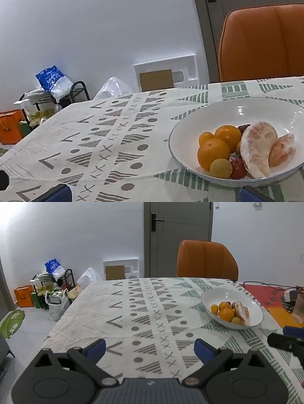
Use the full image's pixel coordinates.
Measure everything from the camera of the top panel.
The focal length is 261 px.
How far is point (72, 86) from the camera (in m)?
1.967
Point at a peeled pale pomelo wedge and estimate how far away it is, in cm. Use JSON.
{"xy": [258, 147], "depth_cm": 28.8}
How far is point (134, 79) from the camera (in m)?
1.948
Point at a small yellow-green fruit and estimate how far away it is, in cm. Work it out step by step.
Location: (220, 168)
Endpoints: (210, 166), (232, 169)
Size in pixels = √((232 - 210)² + (169 - 166)²) = 22 px
Real size ≈ 2.5 cm
Depth = focal length × real size / size in pixels = 261 × 2.5 / 22 = 29.7 cm
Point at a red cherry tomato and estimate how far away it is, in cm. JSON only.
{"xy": [237, 168], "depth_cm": 28.1}
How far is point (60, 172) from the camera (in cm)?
40.9
